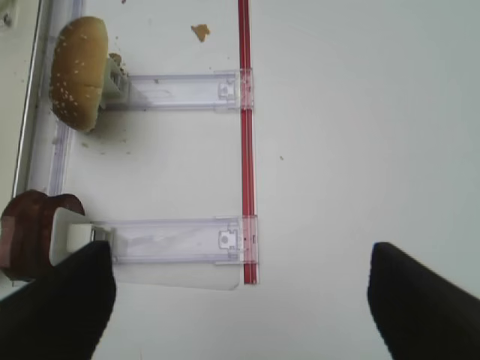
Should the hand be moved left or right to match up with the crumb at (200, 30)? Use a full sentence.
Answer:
Aligning the TCP with the crumb at (200, 30) requires a shift to the left.
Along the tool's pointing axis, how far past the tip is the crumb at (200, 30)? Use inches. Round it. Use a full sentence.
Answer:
The axial distance from the jaws to the crumb at (200, 30) is 11 inches.
